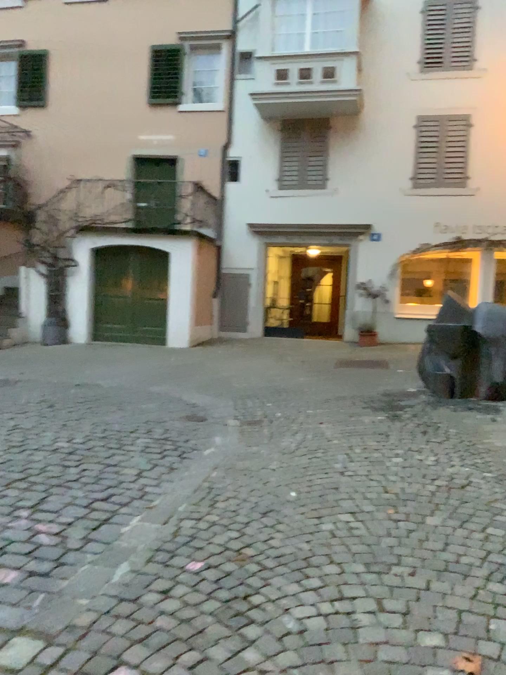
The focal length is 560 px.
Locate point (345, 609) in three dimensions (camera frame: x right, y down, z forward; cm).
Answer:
(38, 113, 228)

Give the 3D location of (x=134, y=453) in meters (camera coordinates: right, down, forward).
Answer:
(-0.92, 0.96, 4.40)

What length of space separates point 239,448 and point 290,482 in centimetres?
90

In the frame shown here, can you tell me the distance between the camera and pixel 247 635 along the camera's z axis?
210cm

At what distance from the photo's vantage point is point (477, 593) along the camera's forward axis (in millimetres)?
2422

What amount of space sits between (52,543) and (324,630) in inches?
57.9

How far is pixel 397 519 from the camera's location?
126 inches

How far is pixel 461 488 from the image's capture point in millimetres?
3719

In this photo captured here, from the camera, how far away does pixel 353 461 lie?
14.0 feet

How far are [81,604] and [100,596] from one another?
0.08 m

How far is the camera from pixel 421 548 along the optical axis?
2.84 m

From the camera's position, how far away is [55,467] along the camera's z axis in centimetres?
398

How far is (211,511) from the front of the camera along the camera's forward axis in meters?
3.31

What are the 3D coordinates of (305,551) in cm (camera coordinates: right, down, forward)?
(27, 110, 281)

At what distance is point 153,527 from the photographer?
3070 mm
